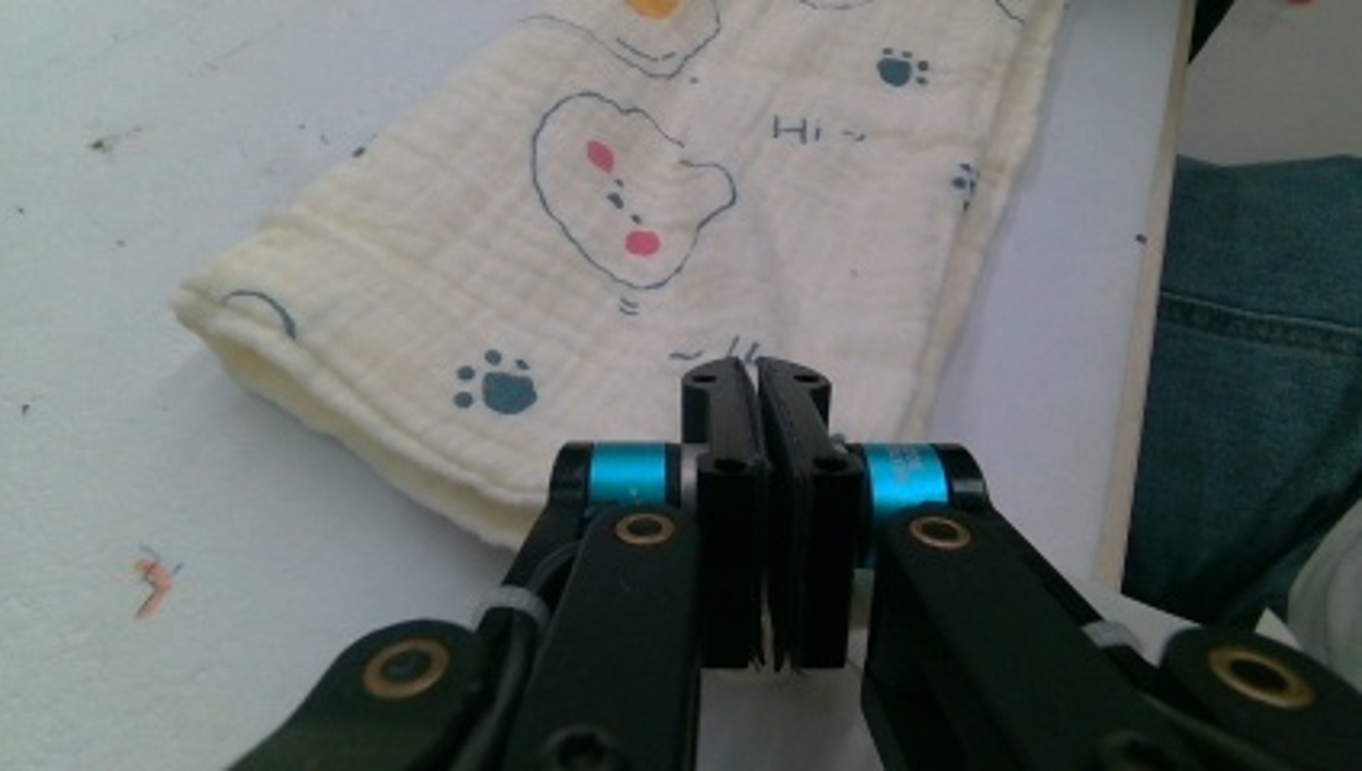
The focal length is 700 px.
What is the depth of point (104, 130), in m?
0.19
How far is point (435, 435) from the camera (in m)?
0.13
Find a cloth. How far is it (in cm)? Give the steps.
Location: (698, 184)
Edges: (221, 357), (1028, 139)
Size in the image = √((1028 − 221)² + (357 − 139)²) = 836 px
Actual size ≈ 20.7 cm
Depth = focal length × actual size / size in the image = 700 × 20.7 / 836 = 17.3 cm
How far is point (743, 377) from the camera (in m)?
0.11
